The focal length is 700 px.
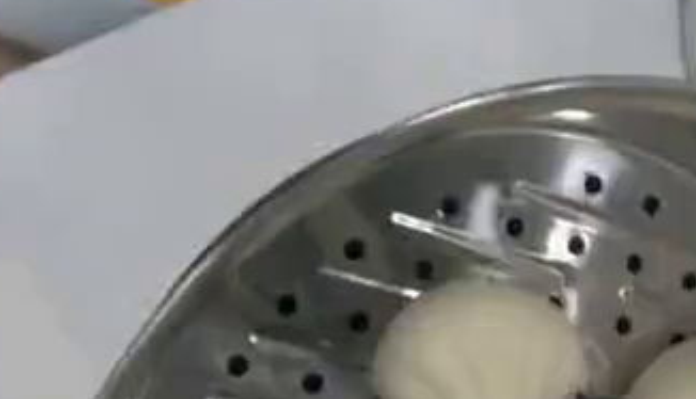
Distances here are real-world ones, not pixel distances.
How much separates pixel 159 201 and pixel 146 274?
37 mm

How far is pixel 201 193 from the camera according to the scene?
0.373 m

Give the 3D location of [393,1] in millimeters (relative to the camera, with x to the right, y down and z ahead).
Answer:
(27, -107, 388)

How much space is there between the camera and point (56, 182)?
1.201 feet

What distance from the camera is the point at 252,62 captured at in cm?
37.8

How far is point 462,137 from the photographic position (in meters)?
0.235

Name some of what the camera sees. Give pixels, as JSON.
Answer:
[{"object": "steamer", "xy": [620, 116]}]

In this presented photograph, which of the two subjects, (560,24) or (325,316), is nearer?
(325,316)

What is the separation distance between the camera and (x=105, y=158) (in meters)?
0.369

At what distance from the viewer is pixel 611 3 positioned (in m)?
0.400

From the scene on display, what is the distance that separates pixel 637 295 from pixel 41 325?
0.929ft

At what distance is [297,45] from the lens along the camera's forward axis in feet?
1.251

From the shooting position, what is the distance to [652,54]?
39.9 centimetres

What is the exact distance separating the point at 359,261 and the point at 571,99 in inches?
3.67

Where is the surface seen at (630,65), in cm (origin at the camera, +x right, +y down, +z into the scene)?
(16.7, -8.0, 39.8)

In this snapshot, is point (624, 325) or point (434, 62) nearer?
point (624, 325)

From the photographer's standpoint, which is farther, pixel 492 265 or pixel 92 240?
pixel 92 240

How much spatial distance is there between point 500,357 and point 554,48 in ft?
0.853
